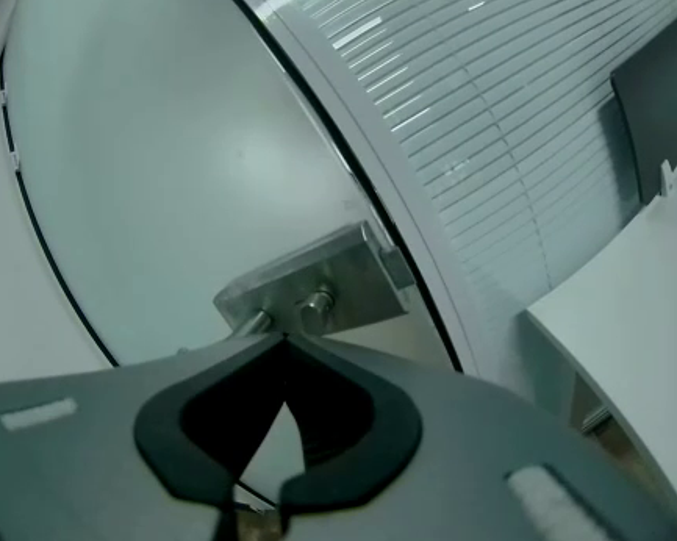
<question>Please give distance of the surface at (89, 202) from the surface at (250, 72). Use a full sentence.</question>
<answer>Going straight from the surface at (89, 202) to the surface at (250, 72) covers 45.9 centimetres.</answer>
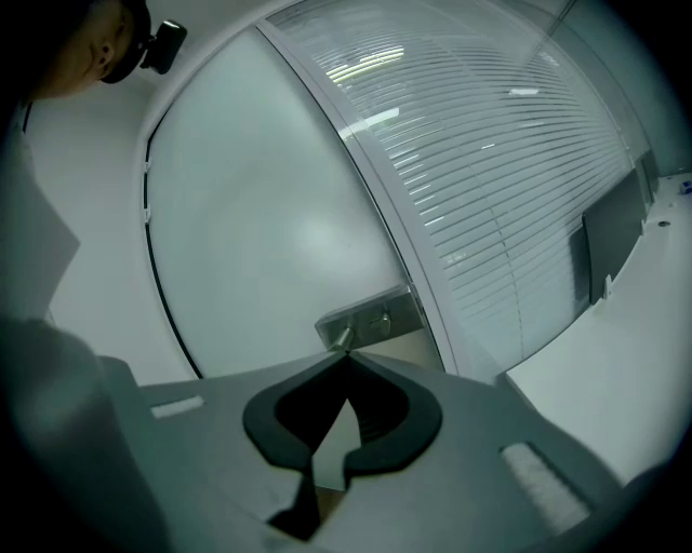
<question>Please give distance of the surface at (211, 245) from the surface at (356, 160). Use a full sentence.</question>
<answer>Going straight from the surface at (211, 245) to the surface at (356, 160) covers 42.0 centimetres.</answer>
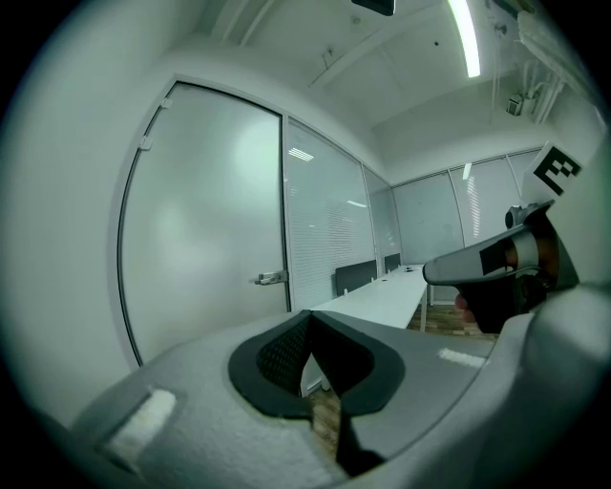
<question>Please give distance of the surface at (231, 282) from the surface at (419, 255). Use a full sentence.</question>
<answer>Going straight from the surface at (231, 282) to the surface at (419, 255) covers 278.7 centimetres.</answer>
